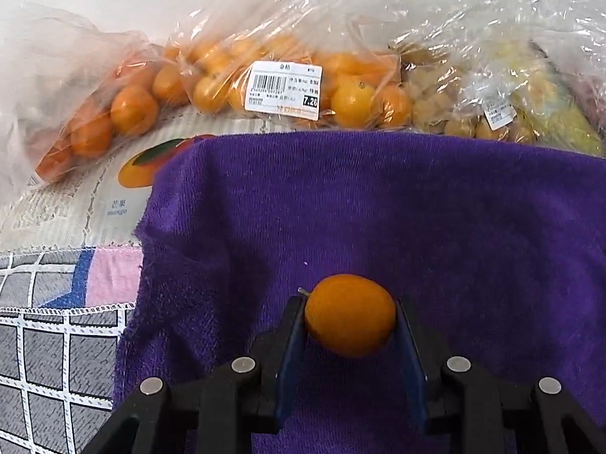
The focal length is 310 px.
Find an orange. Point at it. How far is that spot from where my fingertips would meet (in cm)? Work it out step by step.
Where the fingertips would meet: at (348, 308), depth ≈ 13.1 cm
Orange: at (350, 314), depth ≈ 10.0 cm
Forward = object depth - fingertip depth = 10.0 - 13.1 = -3.1 cm
Right of the fingertips ≈ 0.1 cm
Down from the fingertips ≈ -0.6 cm
Distance = √(forward² + right² + down²) = √((-3.1)² + 0.1² + (-0.6)²) = 3.2 cm
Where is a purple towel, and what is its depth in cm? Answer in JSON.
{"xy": [507, 242], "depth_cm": 16.9}
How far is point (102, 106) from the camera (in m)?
0.166
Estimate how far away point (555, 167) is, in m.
0.178
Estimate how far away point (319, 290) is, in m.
0.105
